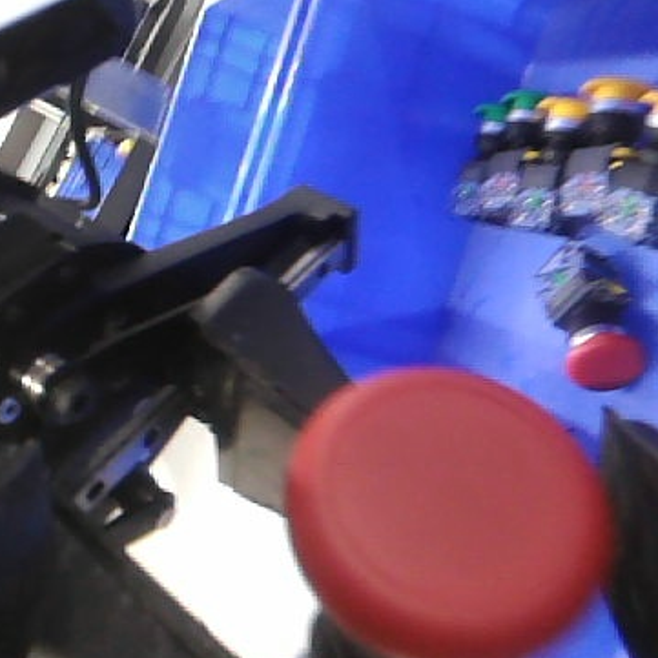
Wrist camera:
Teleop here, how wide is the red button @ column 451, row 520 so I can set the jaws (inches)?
Looks like 1.4 in.

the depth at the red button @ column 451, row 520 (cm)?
That's 10.3 cm.

